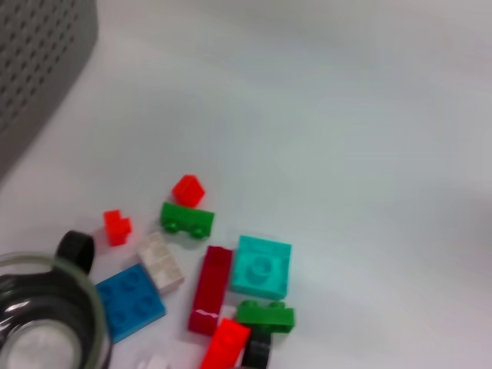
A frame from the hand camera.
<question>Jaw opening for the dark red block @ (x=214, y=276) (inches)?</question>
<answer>Approximately 0.6 inches</answer>
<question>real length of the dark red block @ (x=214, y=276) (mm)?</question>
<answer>Approximately 49 millimeters</answer>
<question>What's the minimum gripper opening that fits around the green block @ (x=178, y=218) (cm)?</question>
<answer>Approximately 1.5 centimeters</answer>
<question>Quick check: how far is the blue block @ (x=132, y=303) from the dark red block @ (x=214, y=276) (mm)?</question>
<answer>Approximately 46 millimeters</answer>
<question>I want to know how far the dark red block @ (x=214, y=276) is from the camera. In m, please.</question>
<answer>Approximately 0.262 meters</answer>
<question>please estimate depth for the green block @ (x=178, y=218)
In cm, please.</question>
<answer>Approximately 27.4 centimeters</answer>
